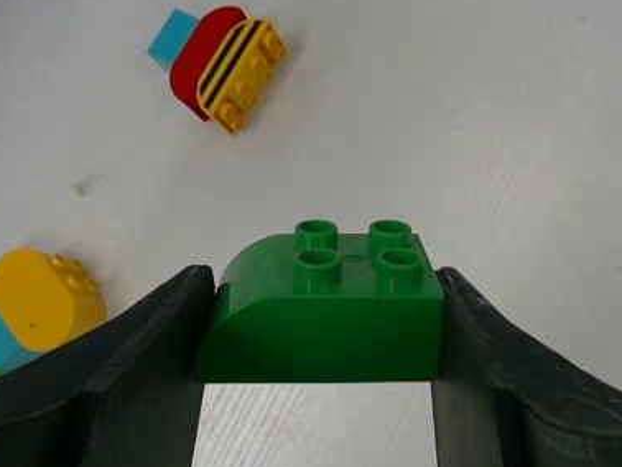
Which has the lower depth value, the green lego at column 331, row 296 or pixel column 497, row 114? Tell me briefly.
The green lego at column 331, row 296 is the nearer one.
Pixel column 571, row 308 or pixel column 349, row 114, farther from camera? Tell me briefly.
That's pixel column 349, row 114.
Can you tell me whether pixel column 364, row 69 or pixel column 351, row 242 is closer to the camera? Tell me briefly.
Should be pixel column 351, row 242.
